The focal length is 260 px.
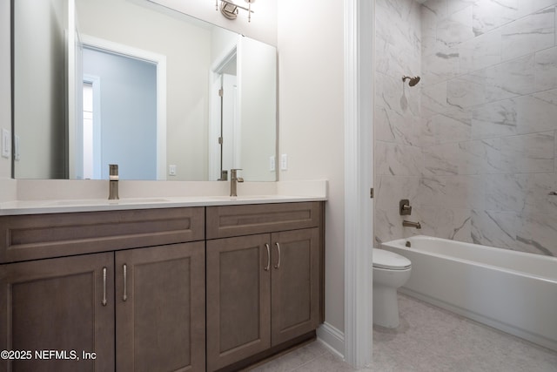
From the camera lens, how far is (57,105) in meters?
1.33

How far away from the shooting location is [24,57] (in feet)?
4.00

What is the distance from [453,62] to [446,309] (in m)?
2.29

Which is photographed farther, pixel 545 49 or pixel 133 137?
pixel 545 49

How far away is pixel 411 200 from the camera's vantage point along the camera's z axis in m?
2.76

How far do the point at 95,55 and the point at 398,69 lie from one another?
252cm

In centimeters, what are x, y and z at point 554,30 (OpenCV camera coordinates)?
(212, -119, 201)

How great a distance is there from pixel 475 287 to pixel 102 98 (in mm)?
2654

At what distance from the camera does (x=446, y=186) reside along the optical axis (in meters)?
2.66

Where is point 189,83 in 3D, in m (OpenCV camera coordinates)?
(-0.58, -0.66, 1.70)

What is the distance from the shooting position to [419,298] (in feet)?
7.16

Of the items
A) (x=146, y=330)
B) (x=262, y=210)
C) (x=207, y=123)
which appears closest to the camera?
(x=146, y=330)

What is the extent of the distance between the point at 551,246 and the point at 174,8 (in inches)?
126

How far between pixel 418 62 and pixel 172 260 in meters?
3.06

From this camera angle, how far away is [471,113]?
8.14 feet

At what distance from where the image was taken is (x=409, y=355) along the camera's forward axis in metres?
1.46

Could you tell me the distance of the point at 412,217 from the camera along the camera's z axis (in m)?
2.79

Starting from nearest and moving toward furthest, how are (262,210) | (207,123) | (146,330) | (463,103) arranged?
1. (146,330)
2. (262,210)
3. (207,123)
4. (463,103)

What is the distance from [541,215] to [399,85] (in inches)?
63.3

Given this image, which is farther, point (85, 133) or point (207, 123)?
point (207, 123)

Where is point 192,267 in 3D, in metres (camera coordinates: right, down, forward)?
(-0.37, 0.35, 1.14)

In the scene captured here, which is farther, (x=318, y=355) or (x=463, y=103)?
(x=463, y=103)

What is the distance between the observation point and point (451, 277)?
1.96m
